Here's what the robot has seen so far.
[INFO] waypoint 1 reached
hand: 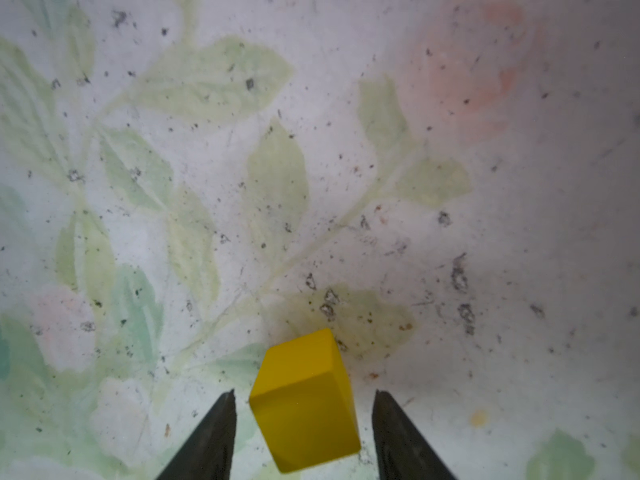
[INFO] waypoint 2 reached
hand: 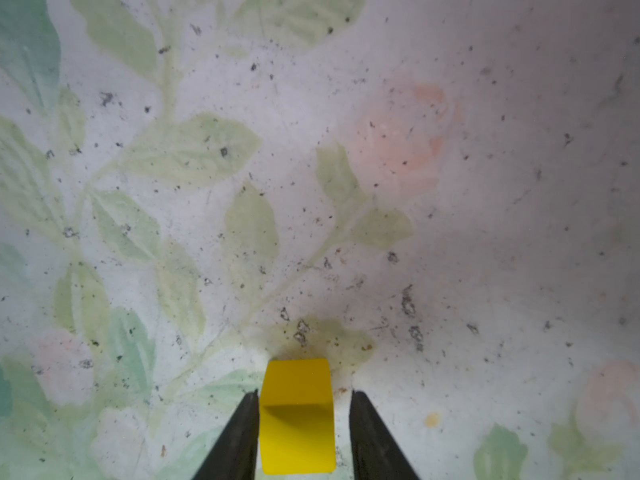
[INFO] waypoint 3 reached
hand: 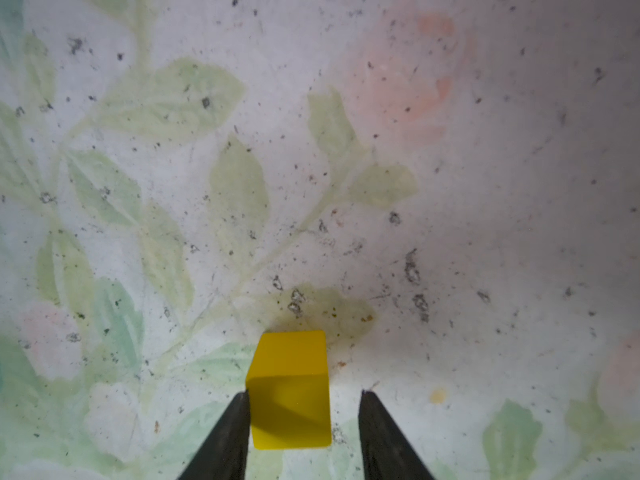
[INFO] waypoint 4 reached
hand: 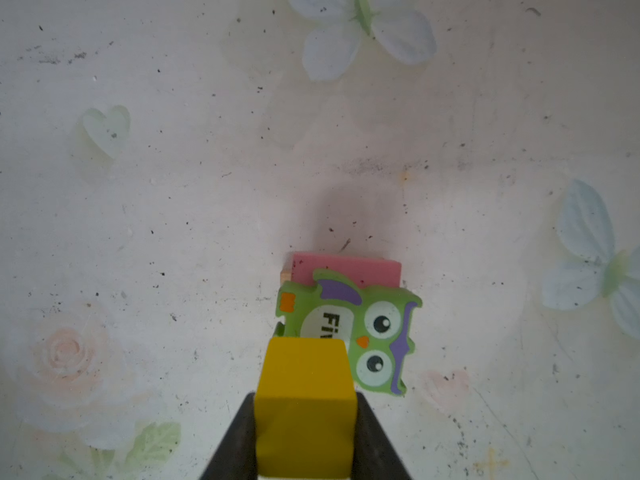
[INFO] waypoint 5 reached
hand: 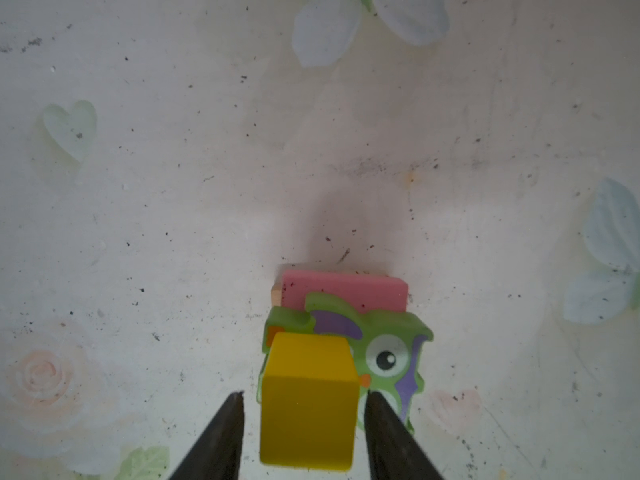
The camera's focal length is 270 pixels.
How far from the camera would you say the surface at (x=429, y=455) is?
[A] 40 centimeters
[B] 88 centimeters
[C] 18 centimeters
[C]
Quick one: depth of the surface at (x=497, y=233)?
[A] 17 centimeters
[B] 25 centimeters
[A]
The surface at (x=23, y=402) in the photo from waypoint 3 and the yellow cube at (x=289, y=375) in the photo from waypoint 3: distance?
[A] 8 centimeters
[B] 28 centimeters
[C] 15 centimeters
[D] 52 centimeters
[C]
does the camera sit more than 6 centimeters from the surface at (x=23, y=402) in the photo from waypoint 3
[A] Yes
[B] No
[A]
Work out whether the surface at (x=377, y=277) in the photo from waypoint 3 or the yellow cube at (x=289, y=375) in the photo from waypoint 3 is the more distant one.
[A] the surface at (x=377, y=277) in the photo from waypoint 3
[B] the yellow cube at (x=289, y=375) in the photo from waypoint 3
[A]
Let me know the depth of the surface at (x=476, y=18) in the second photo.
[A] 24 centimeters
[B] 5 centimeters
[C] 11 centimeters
[C]
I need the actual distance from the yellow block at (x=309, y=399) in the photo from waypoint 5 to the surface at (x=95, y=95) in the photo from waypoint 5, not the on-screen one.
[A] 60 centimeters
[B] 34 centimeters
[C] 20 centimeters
[C]
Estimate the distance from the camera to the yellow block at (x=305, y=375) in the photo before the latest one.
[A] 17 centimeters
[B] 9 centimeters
[B]
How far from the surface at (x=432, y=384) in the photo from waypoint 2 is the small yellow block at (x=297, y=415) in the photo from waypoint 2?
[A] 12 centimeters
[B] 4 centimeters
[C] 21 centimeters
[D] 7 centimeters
[D]
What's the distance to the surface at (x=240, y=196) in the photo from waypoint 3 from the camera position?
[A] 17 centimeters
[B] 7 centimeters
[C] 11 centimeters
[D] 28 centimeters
[C]
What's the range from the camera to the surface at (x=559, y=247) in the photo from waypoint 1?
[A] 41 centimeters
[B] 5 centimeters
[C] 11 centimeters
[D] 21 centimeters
[C]
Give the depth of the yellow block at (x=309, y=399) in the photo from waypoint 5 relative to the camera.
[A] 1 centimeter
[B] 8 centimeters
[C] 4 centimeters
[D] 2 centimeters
[B]
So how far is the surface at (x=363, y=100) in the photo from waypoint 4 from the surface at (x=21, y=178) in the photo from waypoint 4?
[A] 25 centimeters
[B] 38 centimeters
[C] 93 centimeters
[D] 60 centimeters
[A]
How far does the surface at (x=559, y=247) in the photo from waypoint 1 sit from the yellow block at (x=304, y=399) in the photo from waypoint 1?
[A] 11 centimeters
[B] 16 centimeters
[A]
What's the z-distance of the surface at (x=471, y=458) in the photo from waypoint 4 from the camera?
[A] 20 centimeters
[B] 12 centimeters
[A]
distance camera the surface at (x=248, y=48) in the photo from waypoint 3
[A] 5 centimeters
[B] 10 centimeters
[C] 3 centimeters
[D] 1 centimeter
[B]
